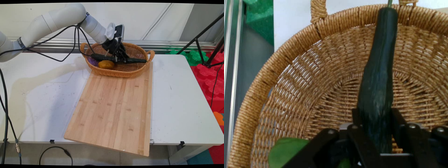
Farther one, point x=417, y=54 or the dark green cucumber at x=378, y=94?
point x=417, y=54
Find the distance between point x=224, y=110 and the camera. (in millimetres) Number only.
395
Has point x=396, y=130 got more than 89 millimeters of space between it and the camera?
yes
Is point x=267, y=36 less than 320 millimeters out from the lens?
no
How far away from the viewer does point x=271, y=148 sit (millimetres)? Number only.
203
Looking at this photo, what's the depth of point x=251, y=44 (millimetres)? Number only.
589
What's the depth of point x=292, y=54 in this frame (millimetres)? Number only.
242
